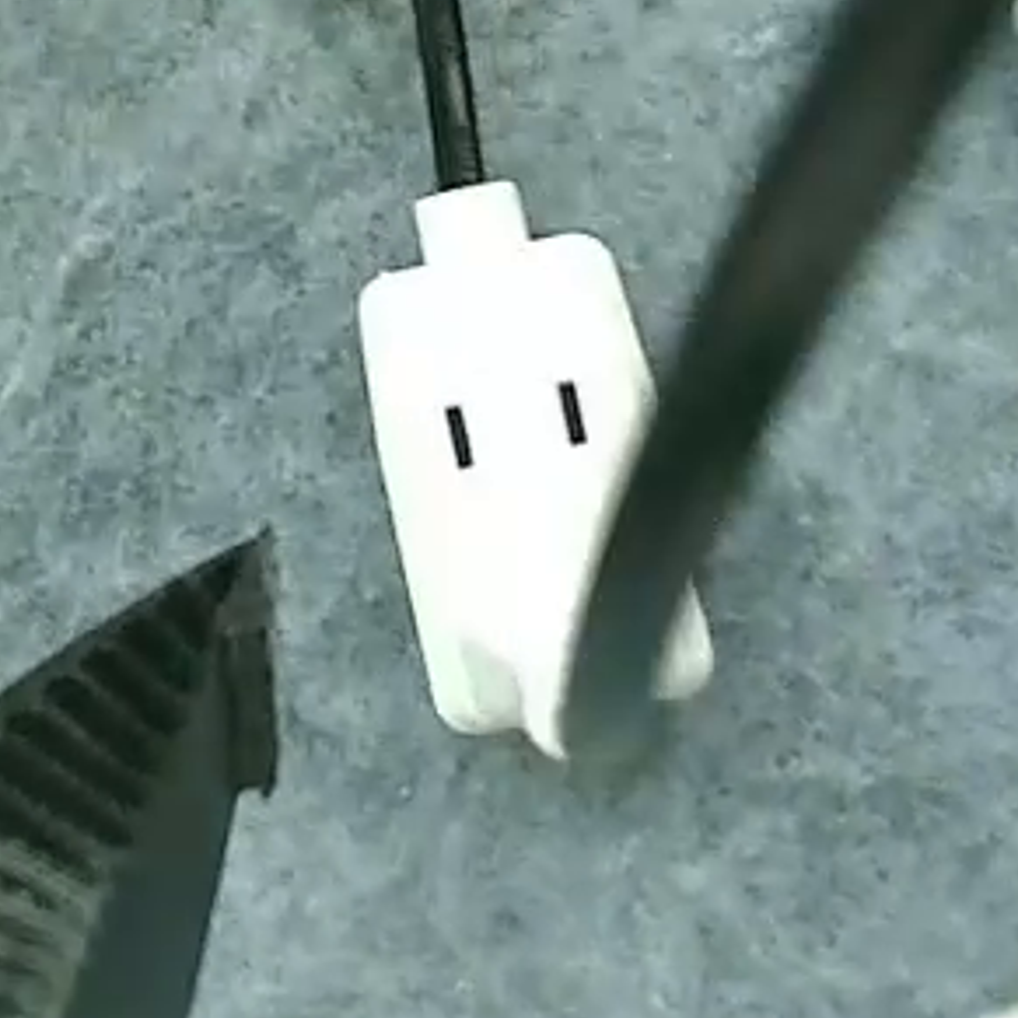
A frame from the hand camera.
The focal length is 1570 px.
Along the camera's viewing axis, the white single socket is 6.4 inches out.
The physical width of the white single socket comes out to 1.0 inches.
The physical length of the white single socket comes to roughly 2.2 inches.
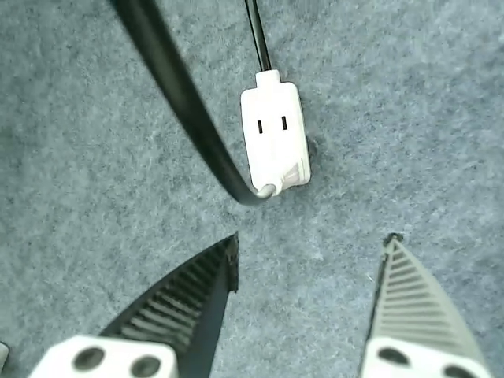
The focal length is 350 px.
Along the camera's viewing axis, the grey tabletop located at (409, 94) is 7.0 inches out.
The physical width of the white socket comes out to 1.2 inches.
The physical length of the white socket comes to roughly 2.2 inches.
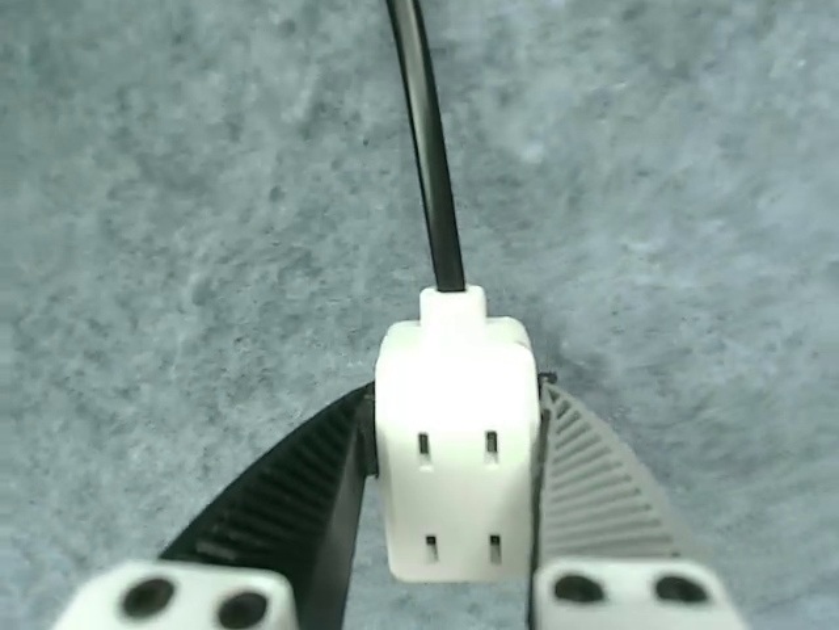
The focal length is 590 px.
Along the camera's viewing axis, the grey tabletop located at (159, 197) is 4.8 inches out.
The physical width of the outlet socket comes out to 1.2 inches.
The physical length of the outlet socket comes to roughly 2.2 inches.
